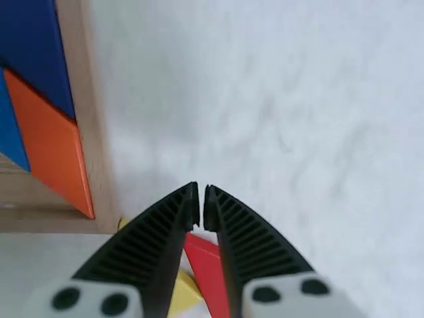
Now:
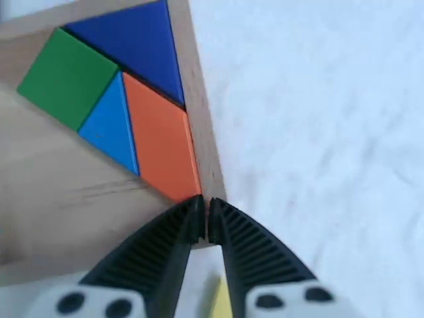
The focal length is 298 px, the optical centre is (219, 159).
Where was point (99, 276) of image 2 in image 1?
on the gripper
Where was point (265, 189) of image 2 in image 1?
[170, 151]
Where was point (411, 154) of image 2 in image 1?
[302, 115]
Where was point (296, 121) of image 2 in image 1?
[193, 86]
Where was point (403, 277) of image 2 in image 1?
[290, 217]
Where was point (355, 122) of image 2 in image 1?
[250, 86]
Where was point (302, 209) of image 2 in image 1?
[204, 167]
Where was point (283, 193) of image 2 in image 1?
[186, 154]
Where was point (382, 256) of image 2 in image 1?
[273, 201]
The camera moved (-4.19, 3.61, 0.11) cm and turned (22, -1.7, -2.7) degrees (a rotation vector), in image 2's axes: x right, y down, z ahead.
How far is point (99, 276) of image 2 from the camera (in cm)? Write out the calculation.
Match in image 1: it moves with the camera, so can't triangulate
Estimated depth ≈ 8.2 cm
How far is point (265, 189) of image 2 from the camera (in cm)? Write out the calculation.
Match in image 1: (170, 151)
Lens distortion: small
With the camera's turn undone = (170, 151) rotated by (-22, 1.7, 2.7) degrees = (174, 268)
Disparity in x = 174 - 265 = -91 px
Pixels from centre = 174 - 219 = -45 px
Depth = (focal length · move right - pixels from centre · move ahead) / disparity = (298 · (-4.19) - (-45) · 0.11) / (-91) = (-1248.62 - (-4.95)) / (-91) = -1243.67 / (-91) = 13.7 cm
